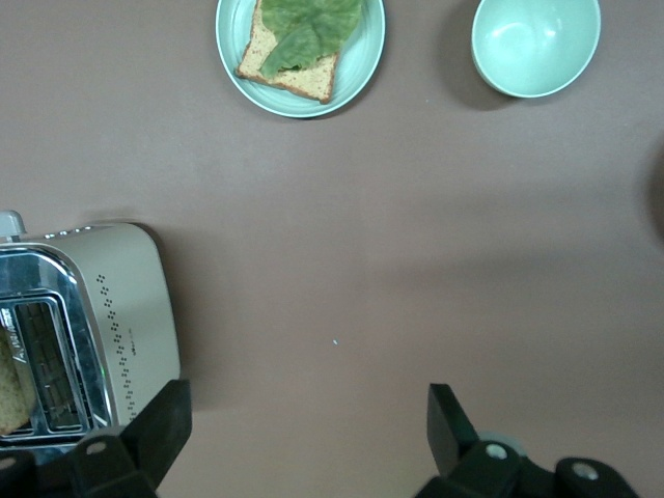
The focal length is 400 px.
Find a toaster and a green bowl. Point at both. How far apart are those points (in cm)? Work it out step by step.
Toaster: pixel (103, 321), depth ≈ 40.6 cm
Green bowl: pixel (534, 43), depth ≈ 47.1 cm
Gap in the image plane ≈ 56.9 cm
Depth gap = 47.1 − 40.6 = 6.5 cm
Straight-line distance = √(gap in the image plane² + depth gap²) = √(56.9² + 6.5²) = 57.3 cm
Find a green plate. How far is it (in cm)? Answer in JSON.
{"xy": [227, 43], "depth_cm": 48.4}
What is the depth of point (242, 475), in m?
0.62
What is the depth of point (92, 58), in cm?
50.7
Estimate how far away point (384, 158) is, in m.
0.52
